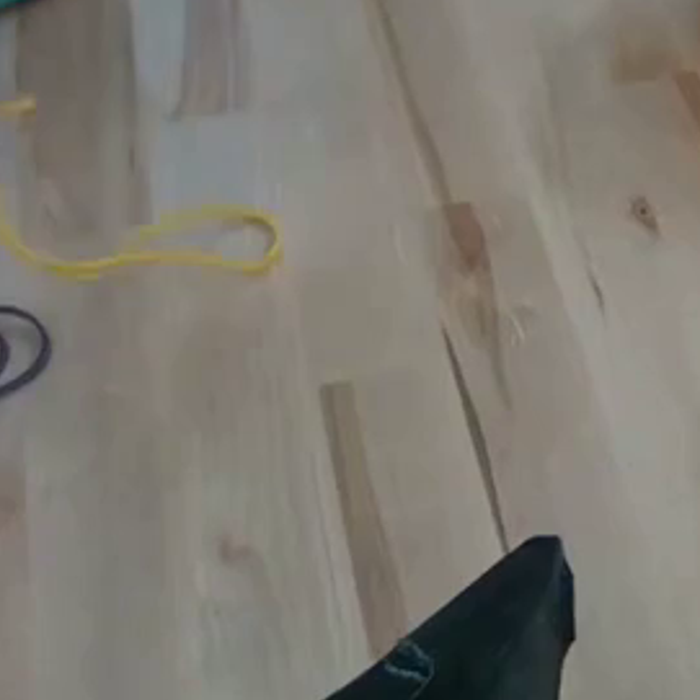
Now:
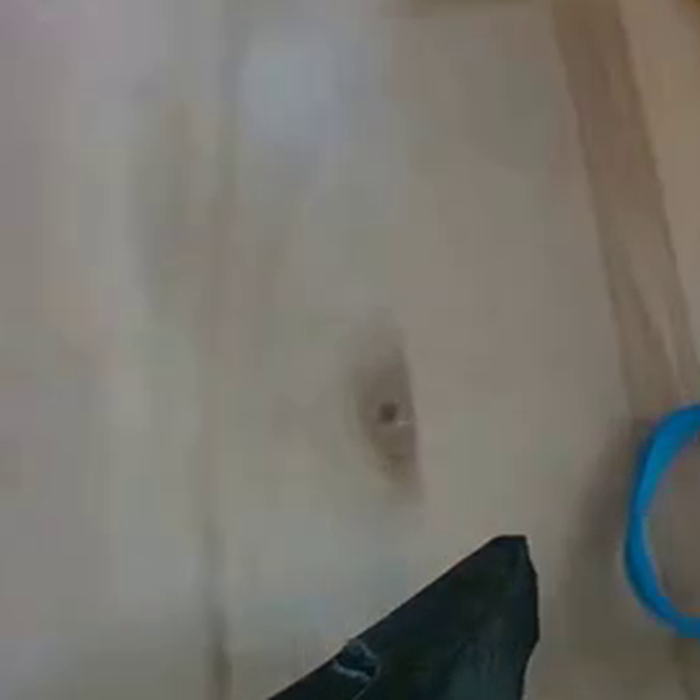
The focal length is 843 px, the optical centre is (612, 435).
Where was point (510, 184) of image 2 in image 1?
[672, 137]
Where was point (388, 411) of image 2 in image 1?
[643, 211]
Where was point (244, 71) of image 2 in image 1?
[560, 107]
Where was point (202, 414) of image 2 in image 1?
[573, 216]
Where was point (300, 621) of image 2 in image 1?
[626, 278]
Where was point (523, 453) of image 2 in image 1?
[697, 222]
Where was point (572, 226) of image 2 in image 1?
[699, 149]
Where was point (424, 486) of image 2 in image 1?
[663, 234]
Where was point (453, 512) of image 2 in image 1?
[675, 242]
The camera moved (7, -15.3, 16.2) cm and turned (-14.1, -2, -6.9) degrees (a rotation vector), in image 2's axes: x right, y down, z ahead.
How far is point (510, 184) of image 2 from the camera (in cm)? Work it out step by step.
Match in image 1: (672, 137)
Lens distortion: small
Without the rotation = (672, 137) rotated by (14.1, 2, 6.9) degrees = (765, -113)
Disparity in y = -113 − 184 = -297 px
Pixels from centre = -113 − 435 = -548 px
Depth = (focal length × move down − pixels from centre × move ahead) / disparity = (843 × (-15.3) − (-548) × 16.2) / (-297) = (-12897.9 − (-8877.6)) / (-297) = -4020.3 / (-297) = 13.5 cm
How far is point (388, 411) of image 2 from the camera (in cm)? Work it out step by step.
Match in image 1: (643, 211)
Lens distortion: small
Without the rotation = (643, 211) rotated by (14.1, 2, 6.9) degrees = (720, -24)
Disparity in y = -24 − 411 = -435 px
Pixels from centre = -24 − 435 = -459 px
Depth = (focal length × move down − pixels from centre × move ahead) / disparity = (843 × (-15.3) − (-459) × 16.2) / (-435) = (-12897.9 − (-7435.8)) / (-435) = -5462.1 / (-435) = 12.6 cm
